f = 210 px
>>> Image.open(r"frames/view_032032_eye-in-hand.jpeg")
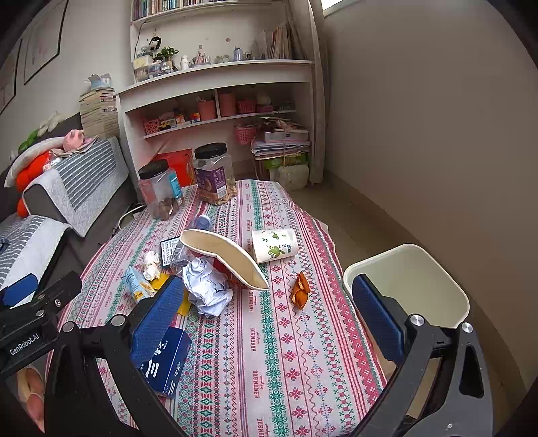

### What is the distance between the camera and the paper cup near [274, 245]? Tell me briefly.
Roughly 37.8 cm.

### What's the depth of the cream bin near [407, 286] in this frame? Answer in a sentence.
Its depth is about 41.7 cm.

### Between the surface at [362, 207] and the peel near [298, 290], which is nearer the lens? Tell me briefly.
The peel near [298, 290], it seems.

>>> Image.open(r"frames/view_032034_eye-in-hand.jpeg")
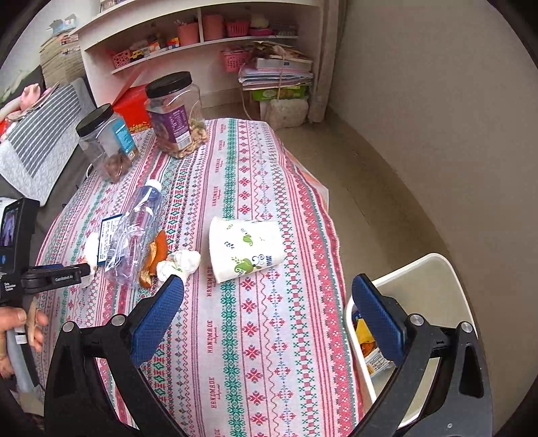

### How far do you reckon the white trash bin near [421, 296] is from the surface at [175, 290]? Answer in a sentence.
My estimate is 42.9 cm.

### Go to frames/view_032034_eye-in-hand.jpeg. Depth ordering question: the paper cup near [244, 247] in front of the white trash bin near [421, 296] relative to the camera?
yes

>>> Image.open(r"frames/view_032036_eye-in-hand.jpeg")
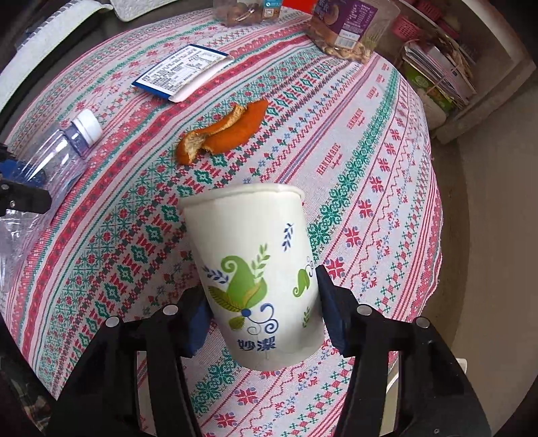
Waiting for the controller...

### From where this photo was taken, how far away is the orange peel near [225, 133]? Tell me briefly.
14.0 cm from the camera.

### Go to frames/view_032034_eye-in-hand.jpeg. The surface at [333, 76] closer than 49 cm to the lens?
no

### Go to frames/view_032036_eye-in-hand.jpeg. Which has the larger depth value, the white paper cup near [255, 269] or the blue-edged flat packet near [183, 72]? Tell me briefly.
The blue-edged flat packet.

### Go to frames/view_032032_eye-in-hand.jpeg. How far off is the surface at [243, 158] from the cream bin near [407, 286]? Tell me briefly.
Approximately 133.7 cm.

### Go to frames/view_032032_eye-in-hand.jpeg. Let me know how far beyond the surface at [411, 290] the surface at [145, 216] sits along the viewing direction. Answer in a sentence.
It's 20.6 cm farther away.

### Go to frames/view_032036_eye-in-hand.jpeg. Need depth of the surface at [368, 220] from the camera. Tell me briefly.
Looks like 16.1 cm.

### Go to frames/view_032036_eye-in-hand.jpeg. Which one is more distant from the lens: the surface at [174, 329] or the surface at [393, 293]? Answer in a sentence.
The surface at [393, 293] is farther.

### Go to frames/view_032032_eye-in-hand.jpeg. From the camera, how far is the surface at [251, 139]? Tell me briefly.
Around 125.3 cm.

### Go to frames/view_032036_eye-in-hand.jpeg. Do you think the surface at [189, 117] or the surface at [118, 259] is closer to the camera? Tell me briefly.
The surface at [118, 259].

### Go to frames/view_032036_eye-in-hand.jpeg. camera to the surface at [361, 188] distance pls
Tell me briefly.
Looks like 16.7 cm.

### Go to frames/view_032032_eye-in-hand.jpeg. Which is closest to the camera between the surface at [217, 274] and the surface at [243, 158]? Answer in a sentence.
Pretty sure it's the surface at [217, 274].

